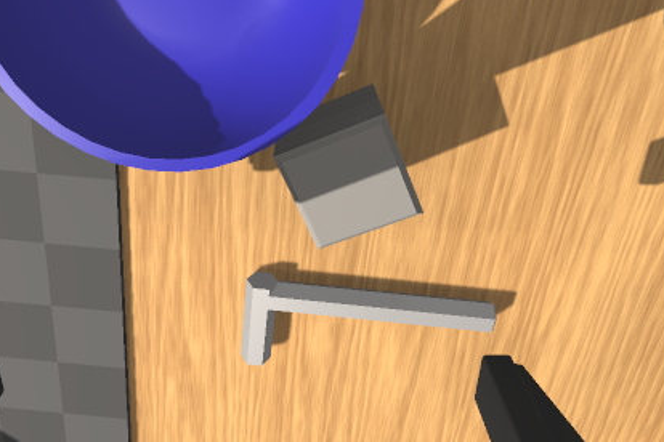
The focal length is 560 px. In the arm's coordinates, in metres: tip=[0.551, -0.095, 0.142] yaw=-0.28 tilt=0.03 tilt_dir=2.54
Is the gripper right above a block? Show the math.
Block: at (347, 168)
Where the gripper would land: (258, 236)
Gap right in the image ≈ 0.023 m
Gap up in the image ≈ 0.034 m
Image right, in the arm's axes = (cos(yaw), sin(yaw)) = (cos(-0.28), sin(-0.28)) = (0.961, -0.276)
Image up, in the arm's axes = (-sin(yaw), cos(yaw)) = (0.276, 0.961)
Move = gap right × image right + gap up × image up = 0.023 × (0.961, -0.276) + 0.034 × (0.276, 0.961) = (0.031, 0.026) m
Target = tip + move = (0.551, -0.095) + (0.031, 0.026) = (0.582, -0.069) m
Length of the move = √(0.031² + 0.026²) = 0.040 m
Lined up (within 0.02 m)? 0.040 ≥ 0.02, so no
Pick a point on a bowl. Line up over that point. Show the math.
Bowl: at (159, 0)
Where the gripper would land: (258, 236)
Gap right in the image ≈ -0.021 m
Gap up in the image ≈ 0.066 m
Image right, in the arm's axes = (cos(yaw), sin(yaw)) = (cos(-0.28), sin(-0.28)) = (0.961, -0.276)
Image up, in the arm's axes = (-sin(yaw), cos(yaw)) = (0.276, 0.961)
Move = gap right × image right + gap up × image up = -0.021 × (0.961, -0.276) + 0.066 × (0.276, 0.961) = (-0.002, 0.069) m
Target = tip + move = (0.551, -0.095) + (-0.002, 0.069) = (0.549, -0.026) m
Length of the move = √((-0.002)² + 0.069²) = 0.069 m
Lined up to begin with (within 0.02 m)? 0.069 ≥ 0.02, so no
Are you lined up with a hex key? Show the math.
Hex key: at (350, 305)
Where the gripper would land: (258, 236)
Gap right in the image ≈ 0.027 m
Gap up in the image ≈ -0.017 m
Image right, in the arm's axes = (cos(yaw), sin(yaw)) = (cos(-0.28), sin(-0.28)) = (0.961, -0.276)
Image up, in the arm's axes = (-sin(yaw), cos(yaw)) = (0.276, 0.961)
Move = gap right × image right + gap up × image up = 0.027 × (0.961, -0.276) + (-0.017) × (0.276, 0.961) = (0.021, -0.024) m
Target = tip + move = (0.551, -0.095) + (0.021, -0.024) = (0.572, -0.119) m
Length of the move = √(0.021² + (-0.024)²) = 0.032 m
Lined up (within 0.02 m)? 0.032 ≥ 0.02, so no
